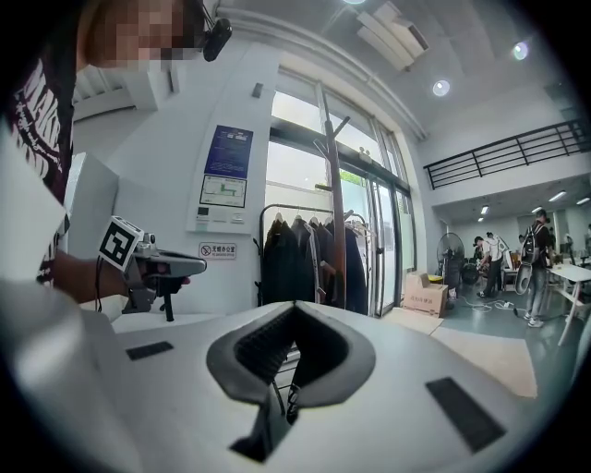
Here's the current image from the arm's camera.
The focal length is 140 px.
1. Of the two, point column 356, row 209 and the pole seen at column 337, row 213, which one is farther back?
point column 356, row 209
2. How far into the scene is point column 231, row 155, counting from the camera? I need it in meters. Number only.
0.88
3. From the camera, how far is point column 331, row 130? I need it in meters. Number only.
0.46
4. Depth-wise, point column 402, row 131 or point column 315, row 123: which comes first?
point column 315, row 123
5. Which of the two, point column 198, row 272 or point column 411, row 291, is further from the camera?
point column 411, row 291
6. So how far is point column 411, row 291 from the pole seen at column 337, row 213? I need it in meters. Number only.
2.73
